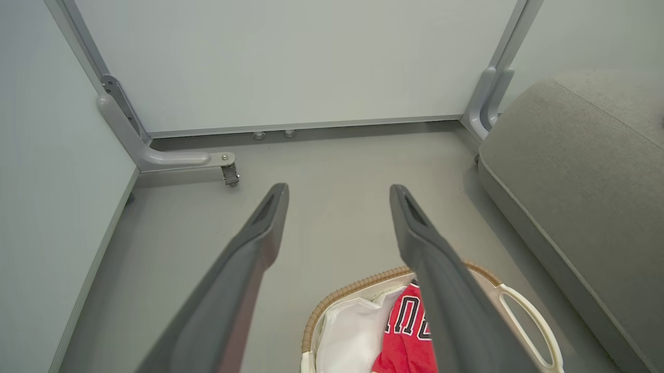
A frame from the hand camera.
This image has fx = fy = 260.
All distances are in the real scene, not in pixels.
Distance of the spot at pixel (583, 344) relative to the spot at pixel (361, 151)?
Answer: about 639 millimeters
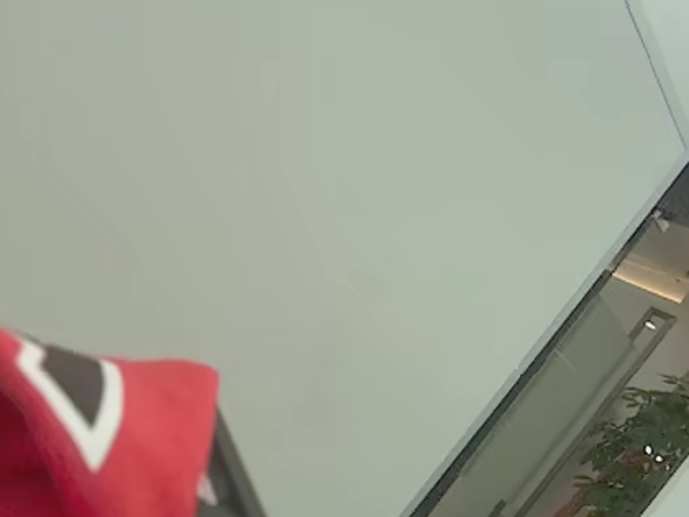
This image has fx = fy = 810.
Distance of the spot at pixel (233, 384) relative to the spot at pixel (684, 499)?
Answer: about 3331 millimeters
